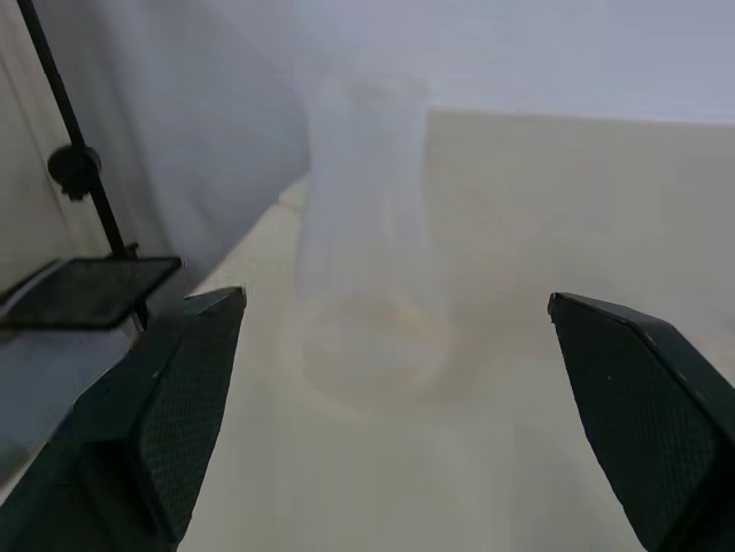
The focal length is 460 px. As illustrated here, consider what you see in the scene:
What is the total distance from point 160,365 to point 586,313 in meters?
0.077

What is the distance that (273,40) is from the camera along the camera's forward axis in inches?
29.47

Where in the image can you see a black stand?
[77,171]

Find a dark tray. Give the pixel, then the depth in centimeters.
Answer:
(86, 290), 77.9 centimeters

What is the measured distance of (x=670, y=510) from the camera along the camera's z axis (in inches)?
2.52

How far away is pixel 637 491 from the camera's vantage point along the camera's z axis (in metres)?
0.070

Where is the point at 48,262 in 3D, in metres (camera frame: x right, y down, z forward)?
(-0.598, -0.028, 0.839)

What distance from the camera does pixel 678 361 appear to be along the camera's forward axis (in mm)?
67

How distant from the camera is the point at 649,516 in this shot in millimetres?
68

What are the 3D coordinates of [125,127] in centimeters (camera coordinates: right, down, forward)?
(-47.6, -29.7, 88.3)

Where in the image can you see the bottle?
[368, 230]

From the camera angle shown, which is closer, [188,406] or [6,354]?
[188,406]

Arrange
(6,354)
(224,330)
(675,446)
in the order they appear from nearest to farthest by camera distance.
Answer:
(675,446), (224,330), (6,354)

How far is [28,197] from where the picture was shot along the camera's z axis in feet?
2.536

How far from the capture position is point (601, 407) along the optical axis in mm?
81

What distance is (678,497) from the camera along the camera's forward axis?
2.47 inches

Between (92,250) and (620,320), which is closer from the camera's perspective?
(620,320)

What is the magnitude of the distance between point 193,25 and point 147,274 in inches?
17.13

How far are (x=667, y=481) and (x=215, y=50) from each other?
0.874 m

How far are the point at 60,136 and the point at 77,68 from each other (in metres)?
0.169
